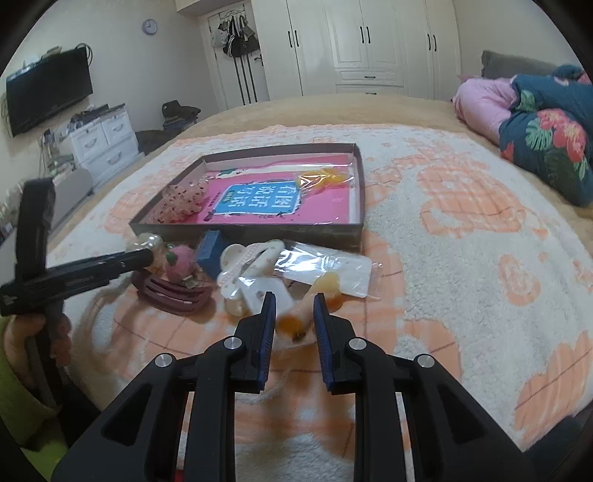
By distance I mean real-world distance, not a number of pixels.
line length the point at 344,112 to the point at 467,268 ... 32.2 in
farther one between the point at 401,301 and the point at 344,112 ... the point at 344,112
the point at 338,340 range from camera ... 3.2 in
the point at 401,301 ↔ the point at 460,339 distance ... 2.3 in
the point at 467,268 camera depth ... 6.6 in
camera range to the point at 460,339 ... 4.8 in
